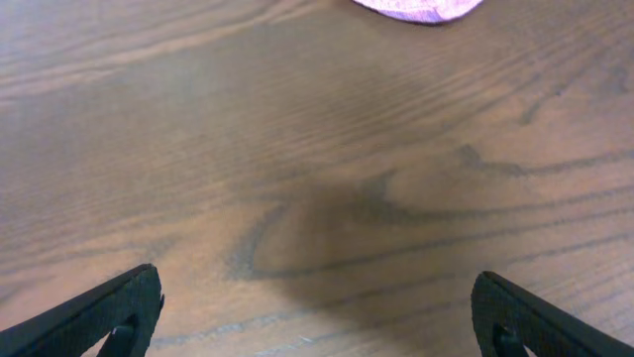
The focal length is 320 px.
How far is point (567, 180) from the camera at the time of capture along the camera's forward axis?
205 millimetres

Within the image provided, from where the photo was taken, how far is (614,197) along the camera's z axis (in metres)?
0.197

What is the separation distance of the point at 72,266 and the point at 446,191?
25.9 centimetres

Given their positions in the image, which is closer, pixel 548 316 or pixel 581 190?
pixel 548 316

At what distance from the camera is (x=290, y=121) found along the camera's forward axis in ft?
0.821

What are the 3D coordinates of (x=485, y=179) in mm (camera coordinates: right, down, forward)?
(114, 2, 212)

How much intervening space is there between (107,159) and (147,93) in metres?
0.067

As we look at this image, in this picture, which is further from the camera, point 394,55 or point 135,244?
point 394,55

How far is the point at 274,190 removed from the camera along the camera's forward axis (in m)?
0.226

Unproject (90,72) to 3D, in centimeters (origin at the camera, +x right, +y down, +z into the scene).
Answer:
(-21.0, -9.8, 30.0)

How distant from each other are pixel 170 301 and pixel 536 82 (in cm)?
30.0

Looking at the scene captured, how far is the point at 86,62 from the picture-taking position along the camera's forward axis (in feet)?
1.005

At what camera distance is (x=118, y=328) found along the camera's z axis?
0.082m

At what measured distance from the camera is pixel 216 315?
19.5cm

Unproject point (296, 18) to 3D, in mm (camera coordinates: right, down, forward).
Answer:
(-16, -148, 299)

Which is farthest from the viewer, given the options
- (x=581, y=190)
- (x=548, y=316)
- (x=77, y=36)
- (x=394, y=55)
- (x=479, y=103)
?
(x=77, y=36)

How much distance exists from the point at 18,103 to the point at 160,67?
136 mm

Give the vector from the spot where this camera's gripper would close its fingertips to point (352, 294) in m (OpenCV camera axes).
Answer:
(0.023, 0.035, 0.097)

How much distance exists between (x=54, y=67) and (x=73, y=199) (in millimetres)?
155

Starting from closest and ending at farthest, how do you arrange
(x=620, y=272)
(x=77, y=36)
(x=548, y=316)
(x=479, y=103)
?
(x=548, y=316)
(x=620, y=272)
(x=479, y=103)
(x=77, y=36)

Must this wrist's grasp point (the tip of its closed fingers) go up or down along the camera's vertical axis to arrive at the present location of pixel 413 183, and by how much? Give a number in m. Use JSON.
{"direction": "up", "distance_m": 0.030}

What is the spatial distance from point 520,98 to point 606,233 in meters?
0.105

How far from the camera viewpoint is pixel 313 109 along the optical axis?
0.828 ft

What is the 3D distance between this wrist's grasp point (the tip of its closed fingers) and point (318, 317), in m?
0.105

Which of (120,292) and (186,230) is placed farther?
(186,230)

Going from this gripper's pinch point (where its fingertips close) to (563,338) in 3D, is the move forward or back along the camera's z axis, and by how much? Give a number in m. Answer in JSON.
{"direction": "back", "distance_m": 0.036}

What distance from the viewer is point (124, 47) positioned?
0.310 metres
